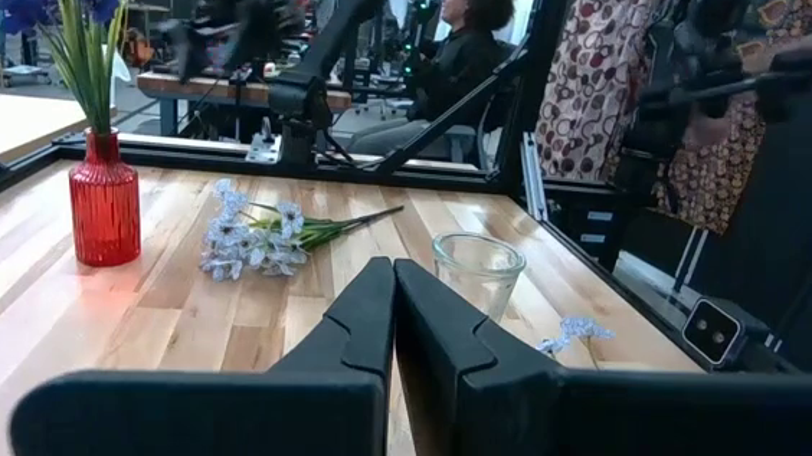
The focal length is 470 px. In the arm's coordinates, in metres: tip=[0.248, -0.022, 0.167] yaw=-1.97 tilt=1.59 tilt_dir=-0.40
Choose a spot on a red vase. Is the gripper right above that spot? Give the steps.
Red vase: at (102, 177)
Going straight down, the gripper lands: below the image
Gap right in the image ≈ -0.234 m
Gap up in the image ≈ 0.313 m
Image right, in the arm's axes = (cos(yaw), sin(yaw)) = (cos(-1.97), sin(-1.97)) = (-0.389, -0.921)
Image up, in the arm's axes = (-sin(yaw), cos(yaw)) = (0.921, -0.389)
Move = gap right × image right + gap up × image up = -0.234 × (-0.389, -0.921) + 0.313 × (0.921, -0.389) = (0.379, 0.094) m
Goal = tip + move = (0.248, -0.022) + (0.379, 0.094) = (0.627, 0.072) m
Distance to move = √(0.379² + 0.094²) = 0.390 m
Lined up (within 0.02 m)? 0.390 ≥ 0.02, so no
